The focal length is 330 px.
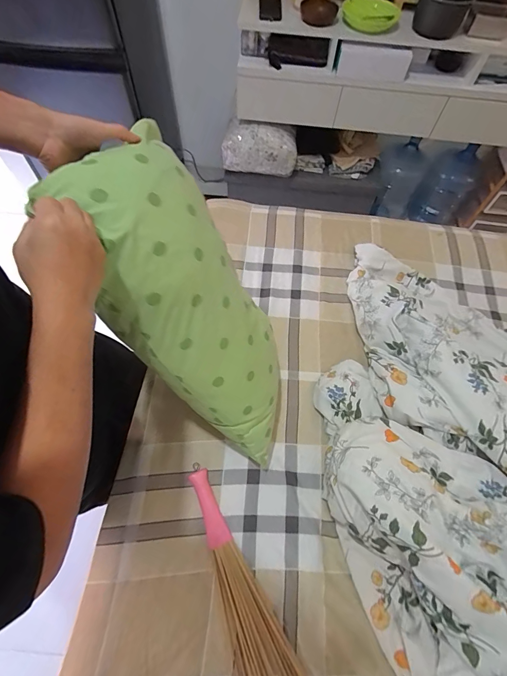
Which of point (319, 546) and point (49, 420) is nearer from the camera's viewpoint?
point (49, 420)

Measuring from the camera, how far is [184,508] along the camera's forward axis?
729 millimetres

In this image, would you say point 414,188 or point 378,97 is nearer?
point 378,97

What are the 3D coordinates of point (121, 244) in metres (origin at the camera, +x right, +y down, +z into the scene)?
(-0.174, -0.124, 0.443)

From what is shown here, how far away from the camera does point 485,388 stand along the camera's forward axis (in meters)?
0.750

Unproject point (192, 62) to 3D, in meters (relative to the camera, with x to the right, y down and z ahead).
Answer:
(-0.256, -1.162, 1.414)

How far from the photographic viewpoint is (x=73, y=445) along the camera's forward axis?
0.330 m

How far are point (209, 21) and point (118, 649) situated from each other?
1.846 metres

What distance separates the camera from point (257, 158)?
143.6 cm

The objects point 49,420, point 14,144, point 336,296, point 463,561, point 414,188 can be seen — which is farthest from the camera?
point 414,188

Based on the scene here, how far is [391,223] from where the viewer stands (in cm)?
114.1

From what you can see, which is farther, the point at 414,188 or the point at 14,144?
the point at 414,188

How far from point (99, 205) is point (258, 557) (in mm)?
712

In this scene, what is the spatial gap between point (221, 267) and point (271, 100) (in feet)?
3.672

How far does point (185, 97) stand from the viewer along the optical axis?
1563 millimetres

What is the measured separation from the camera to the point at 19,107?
0.432m

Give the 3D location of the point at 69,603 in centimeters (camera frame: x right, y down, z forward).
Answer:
(-58.8, 85.2, 106.7)

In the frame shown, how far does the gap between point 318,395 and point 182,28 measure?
5.009ft

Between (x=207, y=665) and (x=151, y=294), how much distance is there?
674 millimetres

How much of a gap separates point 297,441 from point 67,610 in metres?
0.961

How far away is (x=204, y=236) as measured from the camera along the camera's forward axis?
56.0 cm

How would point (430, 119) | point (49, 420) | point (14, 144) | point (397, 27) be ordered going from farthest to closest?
point (430, 119), point (397, 27), point (14, 144), point (49, 420)

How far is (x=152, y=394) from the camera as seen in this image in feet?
2.783
